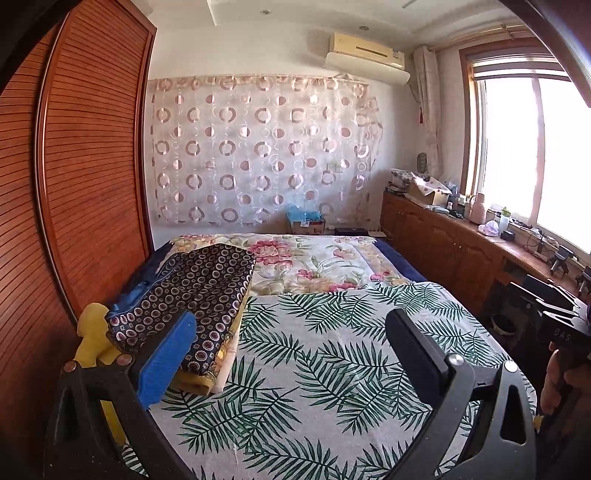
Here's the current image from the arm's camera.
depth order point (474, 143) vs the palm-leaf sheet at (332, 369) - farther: point (474, 143)
